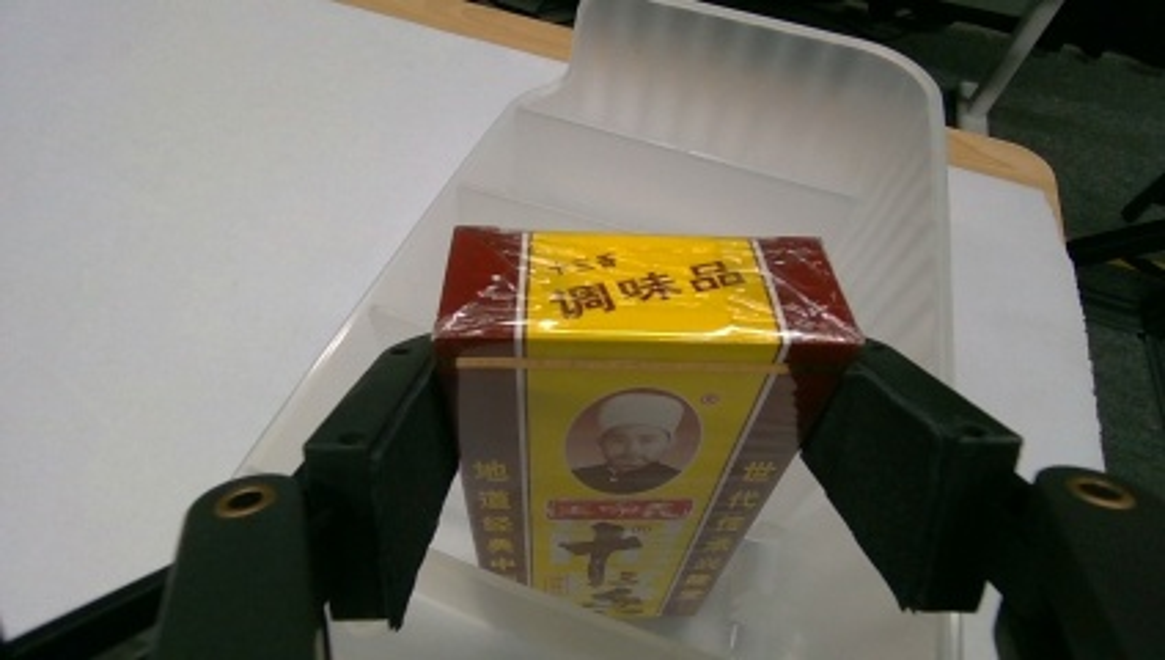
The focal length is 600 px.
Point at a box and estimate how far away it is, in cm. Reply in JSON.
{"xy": [644, 353], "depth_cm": 7.9}
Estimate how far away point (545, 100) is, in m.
0.240
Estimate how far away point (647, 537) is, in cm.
12.0
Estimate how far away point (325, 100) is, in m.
0.314
